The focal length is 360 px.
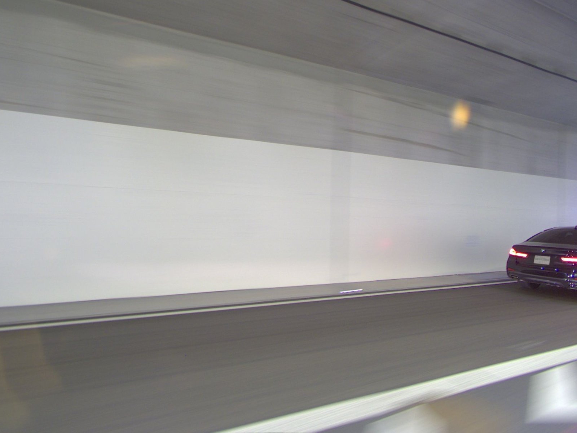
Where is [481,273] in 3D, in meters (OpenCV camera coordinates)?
(5.61, 1.59, 10.53)

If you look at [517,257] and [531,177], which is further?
[531,177]

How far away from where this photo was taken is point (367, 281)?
28.7 ft

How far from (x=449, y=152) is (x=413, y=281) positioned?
3906 millimetres

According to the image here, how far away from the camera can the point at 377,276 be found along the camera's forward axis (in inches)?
354

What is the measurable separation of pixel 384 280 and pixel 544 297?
3193 millimetres

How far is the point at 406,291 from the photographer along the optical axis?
781 cm

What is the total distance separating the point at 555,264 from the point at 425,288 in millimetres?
2425

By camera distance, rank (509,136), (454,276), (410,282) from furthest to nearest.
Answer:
(509,136), (454,276), (410,282)

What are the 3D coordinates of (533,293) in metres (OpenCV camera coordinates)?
(5.31, 1.62, 7.88)

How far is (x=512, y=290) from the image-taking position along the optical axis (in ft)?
26.9

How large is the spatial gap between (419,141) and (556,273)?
4581 millimetres

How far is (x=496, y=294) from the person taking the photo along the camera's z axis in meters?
7.70

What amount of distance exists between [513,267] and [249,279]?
17.8ft

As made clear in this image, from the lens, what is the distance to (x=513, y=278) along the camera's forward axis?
7431 millimetres

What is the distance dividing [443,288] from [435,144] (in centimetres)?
392

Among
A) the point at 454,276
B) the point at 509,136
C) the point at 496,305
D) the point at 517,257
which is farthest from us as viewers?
the point at 509,136

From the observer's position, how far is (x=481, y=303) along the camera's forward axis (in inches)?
270

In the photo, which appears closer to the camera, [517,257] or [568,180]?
[517,257]

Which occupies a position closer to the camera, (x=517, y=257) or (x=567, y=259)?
(x=567, y=259)

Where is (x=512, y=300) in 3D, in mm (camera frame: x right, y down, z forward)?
(4421, 1599, 7148)

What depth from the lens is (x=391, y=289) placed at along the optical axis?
25.8 ft

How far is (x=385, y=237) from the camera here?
911cm
